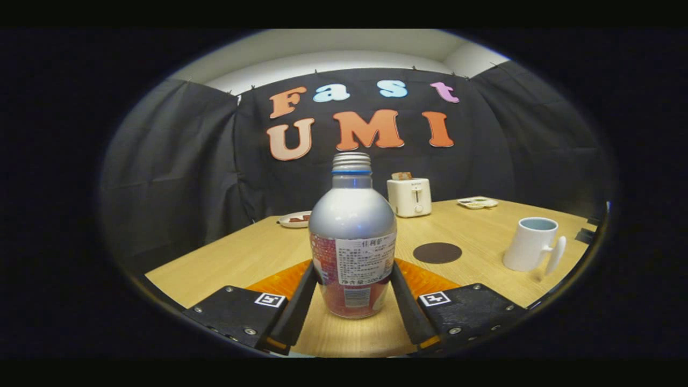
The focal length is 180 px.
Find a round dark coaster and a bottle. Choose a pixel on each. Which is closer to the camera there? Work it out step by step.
Round dark coaster: pixel (431, 253), depth ~ 27.9 cm
Bottle: pixel (352, 222), depth ~ 10.2 cm
Comparison: 10.2 < 27.9
Closer to the camera: bottle
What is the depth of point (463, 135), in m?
0.821
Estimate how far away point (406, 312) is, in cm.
7.7
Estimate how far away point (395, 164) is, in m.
0.901
